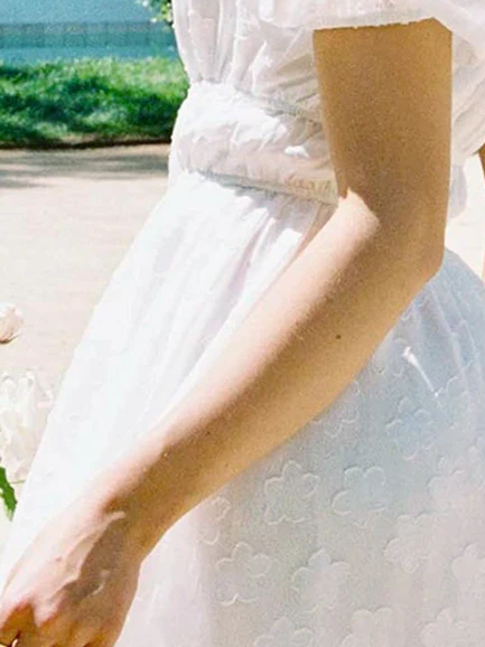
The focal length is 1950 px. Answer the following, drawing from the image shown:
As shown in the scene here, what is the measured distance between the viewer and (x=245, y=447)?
1.18 m

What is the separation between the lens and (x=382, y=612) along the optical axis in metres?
1.29

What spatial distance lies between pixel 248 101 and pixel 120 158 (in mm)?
7299

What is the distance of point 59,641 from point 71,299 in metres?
4.17

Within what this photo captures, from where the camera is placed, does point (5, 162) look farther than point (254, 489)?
Yes

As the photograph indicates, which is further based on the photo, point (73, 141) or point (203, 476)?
point (73, 141)

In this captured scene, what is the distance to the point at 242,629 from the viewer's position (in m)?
1.29

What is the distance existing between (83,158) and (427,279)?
7465 mm

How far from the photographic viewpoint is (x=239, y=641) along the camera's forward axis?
51.0 inches

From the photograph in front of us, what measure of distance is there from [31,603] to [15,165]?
7269 millimetres

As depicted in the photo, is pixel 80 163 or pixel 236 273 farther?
pixel 80 163

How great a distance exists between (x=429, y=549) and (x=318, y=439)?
0.34 ft

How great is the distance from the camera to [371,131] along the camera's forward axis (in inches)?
46.1

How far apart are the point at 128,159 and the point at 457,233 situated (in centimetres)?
235

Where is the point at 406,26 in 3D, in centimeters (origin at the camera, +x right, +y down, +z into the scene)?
(10, -18, 118)

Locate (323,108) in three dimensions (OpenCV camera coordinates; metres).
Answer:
(0.05, -0.13, 1.20)

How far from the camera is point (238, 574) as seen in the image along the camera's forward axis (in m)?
1.29

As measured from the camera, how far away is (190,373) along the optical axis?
1.32 meters

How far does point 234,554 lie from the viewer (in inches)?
50.9

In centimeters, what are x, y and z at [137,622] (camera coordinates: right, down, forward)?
(-7, 20, 133)

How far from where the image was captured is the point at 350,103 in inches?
46.5
